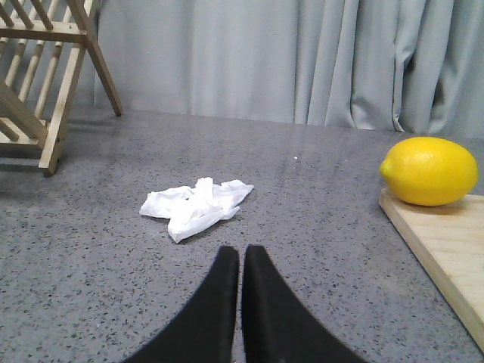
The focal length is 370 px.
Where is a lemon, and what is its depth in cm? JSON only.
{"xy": [430, 171], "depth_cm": 32.6}
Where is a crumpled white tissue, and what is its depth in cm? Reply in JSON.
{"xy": [195, 206], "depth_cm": 31.9}
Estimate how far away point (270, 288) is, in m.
0.086
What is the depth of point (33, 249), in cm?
28.0
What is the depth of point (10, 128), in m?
0.387
